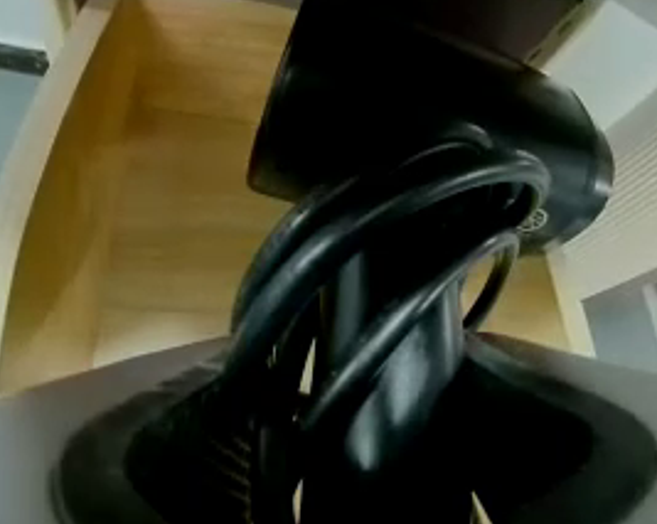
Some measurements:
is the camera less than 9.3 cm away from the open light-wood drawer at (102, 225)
No.
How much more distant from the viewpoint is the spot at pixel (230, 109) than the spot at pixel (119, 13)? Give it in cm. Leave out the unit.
8.9
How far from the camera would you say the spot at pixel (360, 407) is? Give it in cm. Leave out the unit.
8.2
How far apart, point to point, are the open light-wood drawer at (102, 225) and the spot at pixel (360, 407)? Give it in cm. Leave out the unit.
15.8
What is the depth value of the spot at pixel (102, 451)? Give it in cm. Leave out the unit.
5.1
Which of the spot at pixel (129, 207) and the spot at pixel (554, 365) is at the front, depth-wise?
spot at pixel (554, 365)
